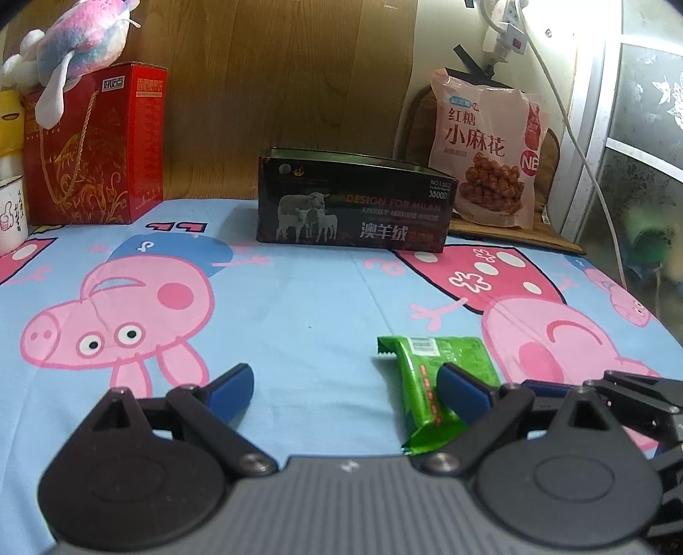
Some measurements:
How far is the green snack packet at pixel (431, 384) from where the picture was taken? Answer in a sentence. -> The depth is 151 mm.
Check whether the distance from the camera to the red gift box at pixel (94, 145) is below 100 mm. Yes or no? -> no
How far is the point at (310, 95) from me, looking through this camera? Tell me briefly. -> Roughly 396 mm.
